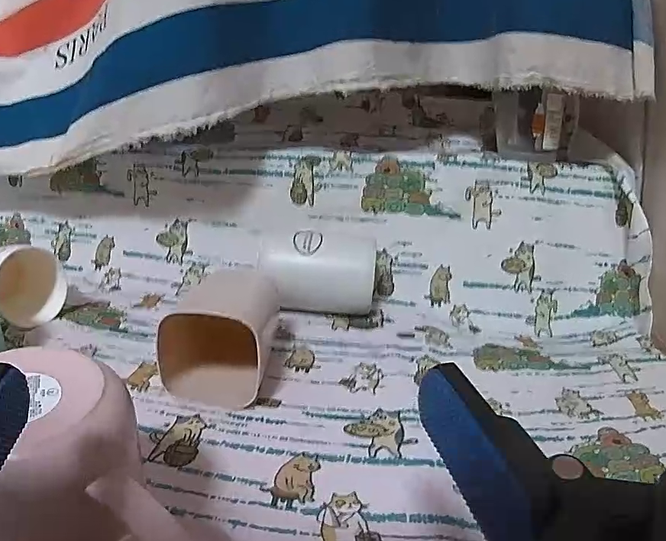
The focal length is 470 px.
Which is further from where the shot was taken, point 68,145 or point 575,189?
point 575,189

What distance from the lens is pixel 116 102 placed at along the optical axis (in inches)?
15.60

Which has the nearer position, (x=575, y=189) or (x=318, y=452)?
(x=318, y=452)

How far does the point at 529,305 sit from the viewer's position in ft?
1.58

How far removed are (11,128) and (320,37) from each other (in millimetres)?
384

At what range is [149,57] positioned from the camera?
379 millimetres

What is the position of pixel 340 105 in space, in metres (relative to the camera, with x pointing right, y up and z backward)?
(0.016, 0.227, -0.627)

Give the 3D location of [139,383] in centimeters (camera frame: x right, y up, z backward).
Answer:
(-13.7, -8.5, -31.5)

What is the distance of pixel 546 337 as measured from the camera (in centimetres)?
46.6

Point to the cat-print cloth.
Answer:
(493, 387)

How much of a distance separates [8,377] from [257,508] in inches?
6.43

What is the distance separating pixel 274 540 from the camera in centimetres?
19.7

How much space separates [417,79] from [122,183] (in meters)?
0.36

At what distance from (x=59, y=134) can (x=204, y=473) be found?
16.18 inches

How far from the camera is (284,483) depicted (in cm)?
23.6

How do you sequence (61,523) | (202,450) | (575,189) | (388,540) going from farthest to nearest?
(575,189) → (202,450) → (388,540) → (61,523)

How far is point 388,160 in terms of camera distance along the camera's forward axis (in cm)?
49.2

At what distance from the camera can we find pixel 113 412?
14.6 centimetres
